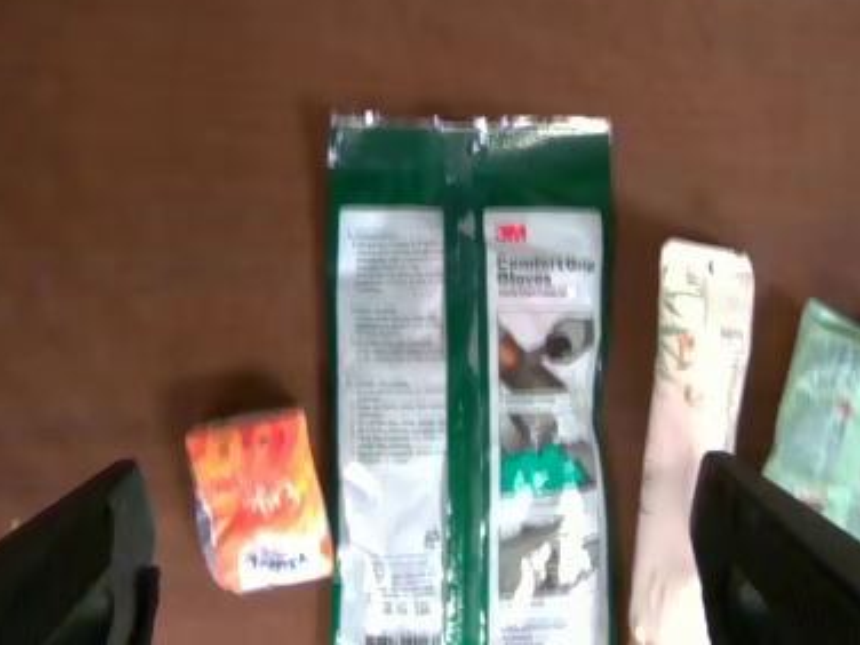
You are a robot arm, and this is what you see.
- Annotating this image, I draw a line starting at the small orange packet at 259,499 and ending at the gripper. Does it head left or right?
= right
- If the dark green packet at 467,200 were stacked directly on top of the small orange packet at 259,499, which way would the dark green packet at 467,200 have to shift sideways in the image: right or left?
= left
